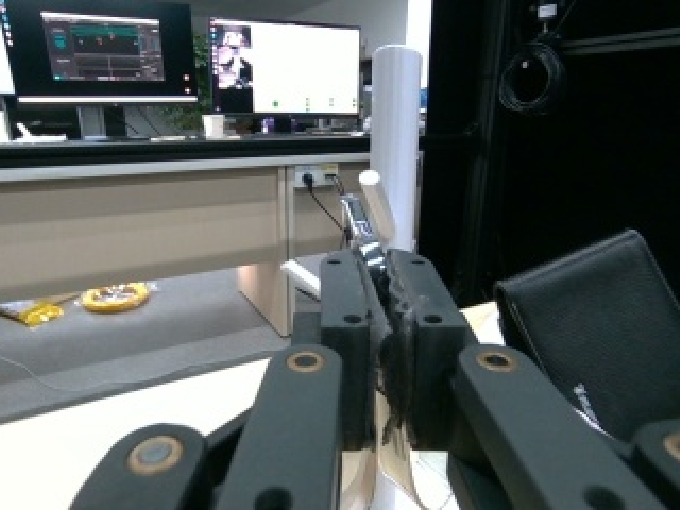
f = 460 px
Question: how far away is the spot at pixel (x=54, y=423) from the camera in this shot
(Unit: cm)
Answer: about 36 centimetres

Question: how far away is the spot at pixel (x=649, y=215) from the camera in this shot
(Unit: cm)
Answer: about 130 centimetres

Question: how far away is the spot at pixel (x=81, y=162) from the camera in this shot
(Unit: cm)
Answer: about 126 centimetres

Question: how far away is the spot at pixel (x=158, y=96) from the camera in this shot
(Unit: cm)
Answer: about 184 centimetres

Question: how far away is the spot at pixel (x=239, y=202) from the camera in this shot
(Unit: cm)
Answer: about 162 centimetres

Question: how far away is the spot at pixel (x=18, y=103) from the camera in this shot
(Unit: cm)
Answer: about 164 centimetres

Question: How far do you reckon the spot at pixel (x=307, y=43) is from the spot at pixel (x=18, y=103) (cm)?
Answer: about 115 centimetres

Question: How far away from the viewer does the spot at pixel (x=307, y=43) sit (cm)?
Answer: about 202 centimetres

